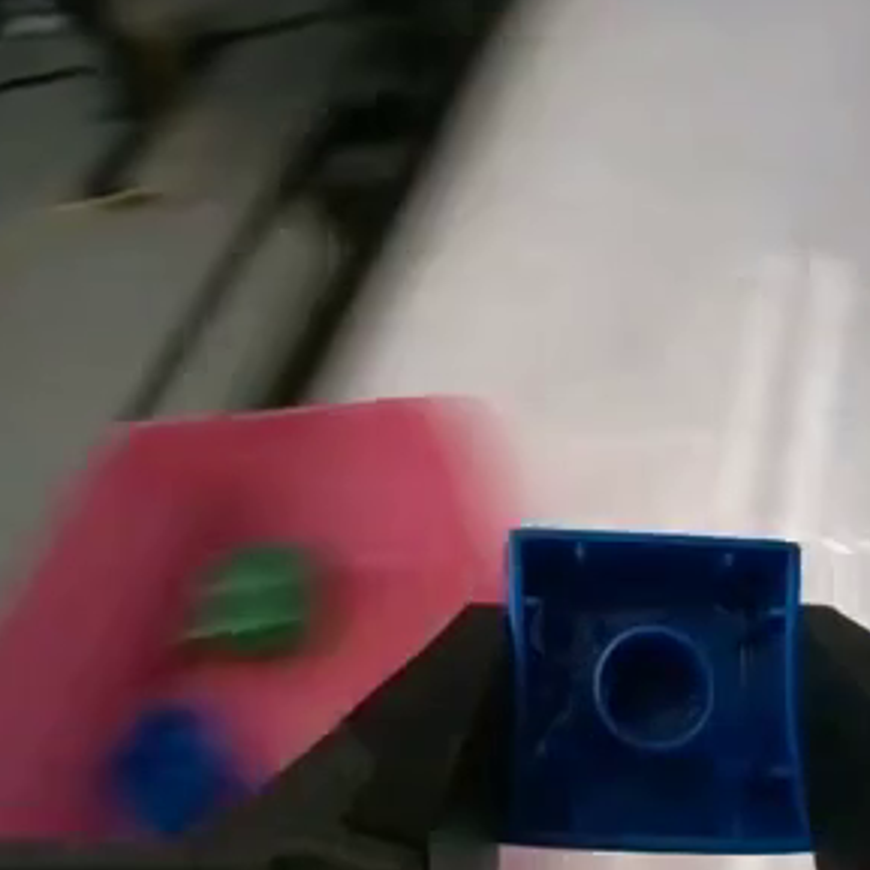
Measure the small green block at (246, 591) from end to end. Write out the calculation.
Physical span ≈ 3.1 cm
Opposite edges: (246, 549), (246, 651)
Span in the image = 651 - 549 = 102 px
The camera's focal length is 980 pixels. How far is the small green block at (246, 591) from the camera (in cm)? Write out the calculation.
Depth = focal length * physical span / span in the image = 980 * 3.1 / 102 = 29.8 cm
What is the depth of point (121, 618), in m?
0.29
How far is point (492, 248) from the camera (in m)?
0.40
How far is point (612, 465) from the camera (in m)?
0.31
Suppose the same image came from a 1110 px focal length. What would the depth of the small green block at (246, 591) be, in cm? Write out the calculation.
Depth = focal length * physical span / span in the image = 1110 * 3.1 / 102 = 33.7 cm
